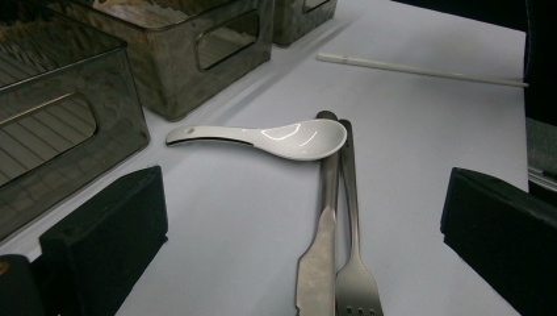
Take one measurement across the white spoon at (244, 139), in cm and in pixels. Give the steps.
Physical size ≈ 13.5 cm
Endpoints: (166, 139), (346, 139)
Size in pixels = 346 - 166 = 180 px
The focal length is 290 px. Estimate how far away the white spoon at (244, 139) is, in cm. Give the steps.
Distance from the camera = focal length × physical size / size in pixels = 290 × 13.5 / 180 = 21.8 cm
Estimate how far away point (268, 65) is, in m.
0.313
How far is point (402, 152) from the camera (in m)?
0.233
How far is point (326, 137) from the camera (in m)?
0.224
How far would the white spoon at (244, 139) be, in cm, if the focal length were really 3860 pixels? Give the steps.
Distance from the camera = focal length × physical size / size in pixels = 3860 × 13.5 / 180 = 289.5 cm
